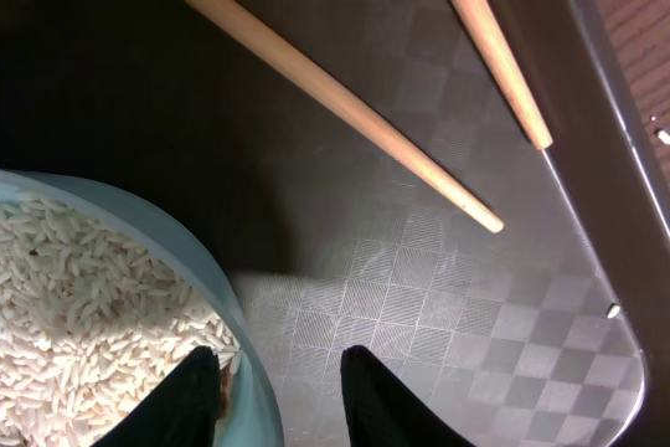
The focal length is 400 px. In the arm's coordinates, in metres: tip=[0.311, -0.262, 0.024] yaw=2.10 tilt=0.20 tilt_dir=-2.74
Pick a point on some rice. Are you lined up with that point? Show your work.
Rice: at (67, 320)
Spot straight below the gripper: (270, 310)
Offset right in the image ~ -0.055 m
Offset up in the image ~ 0.003 m
Image right, in the arm's axes = (cos(yaw), sin(yaw)) = (cos(2.10), sin(2.10)) = (-0.505, 0.863)
Image up, in the arm's axes = (-sin(yaw), cos(yaw)) = (-0.863, -0.505)
Move = offset right * image right + offset up * image up = -0.055 * (-0.505, 0.863) + 0.003 * (-0.863, -0.505) = (0.025, -0.049) m
New position = tip + move = (0.311, -0.262) + (0.025, -0.049) = (0.336, -0.311) m
Distance to move = sqrt(0.025**2 + (-0.049)**2) = 0.055 m
Lined up (within 0.02 m)? 0.055 >= 0.02, so no
